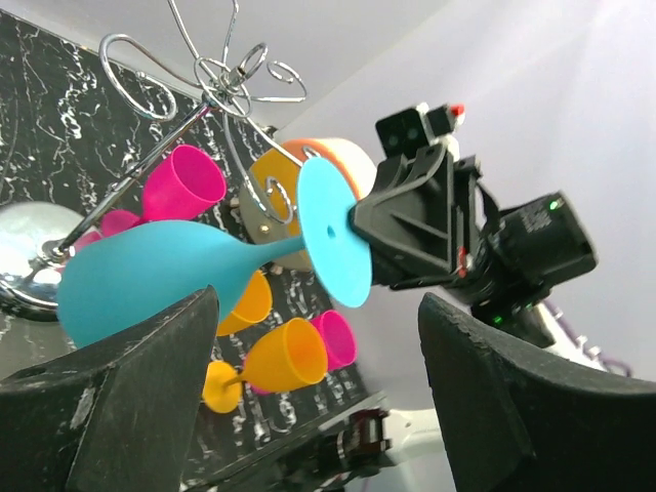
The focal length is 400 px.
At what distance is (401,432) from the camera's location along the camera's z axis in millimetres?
581

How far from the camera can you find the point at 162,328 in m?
0.10

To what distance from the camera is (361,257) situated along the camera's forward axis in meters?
0.21

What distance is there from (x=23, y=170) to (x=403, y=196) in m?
0.49

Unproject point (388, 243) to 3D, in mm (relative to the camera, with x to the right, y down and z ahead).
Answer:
(38, -3, 223)

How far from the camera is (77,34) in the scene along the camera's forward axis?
2.173 ft

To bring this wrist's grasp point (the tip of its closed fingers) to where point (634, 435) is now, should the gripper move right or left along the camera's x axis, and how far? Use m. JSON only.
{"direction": "right", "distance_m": 0.040}

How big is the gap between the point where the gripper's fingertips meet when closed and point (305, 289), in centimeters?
73.0

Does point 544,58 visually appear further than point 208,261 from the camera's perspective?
Yes

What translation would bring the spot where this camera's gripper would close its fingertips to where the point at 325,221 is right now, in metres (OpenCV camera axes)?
(0.004, -0.031, 0.034)

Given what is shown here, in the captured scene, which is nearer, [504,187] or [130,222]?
[130,222]

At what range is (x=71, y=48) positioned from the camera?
2.120 ft

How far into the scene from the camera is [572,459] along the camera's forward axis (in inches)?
2.32

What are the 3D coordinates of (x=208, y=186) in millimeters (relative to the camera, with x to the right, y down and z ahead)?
(-149, -83, 531)

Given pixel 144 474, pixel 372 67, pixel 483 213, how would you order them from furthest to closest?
1. pixel 372 67
2. pixel 483 213
3. pixel 144 474

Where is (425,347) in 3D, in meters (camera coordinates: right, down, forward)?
(0.036, 0.034, 0.137)

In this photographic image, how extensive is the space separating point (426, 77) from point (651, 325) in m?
0.65

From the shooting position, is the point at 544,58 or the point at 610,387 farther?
the point at 544,58

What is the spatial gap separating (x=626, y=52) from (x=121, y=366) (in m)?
0.91

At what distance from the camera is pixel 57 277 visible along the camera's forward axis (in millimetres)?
445

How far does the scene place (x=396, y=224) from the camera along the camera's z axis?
23.8 cm

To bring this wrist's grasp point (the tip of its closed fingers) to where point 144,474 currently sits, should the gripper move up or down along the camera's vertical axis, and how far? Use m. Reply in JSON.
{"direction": "down", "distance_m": 0.032}

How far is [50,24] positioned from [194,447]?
676 mm

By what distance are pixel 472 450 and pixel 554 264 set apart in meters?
0.26

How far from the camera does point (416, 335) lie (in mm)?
877

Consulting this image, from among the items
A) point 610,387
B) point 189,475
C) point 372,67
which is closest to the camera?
point 610,387

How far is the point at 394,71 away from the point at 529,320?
77.2cm
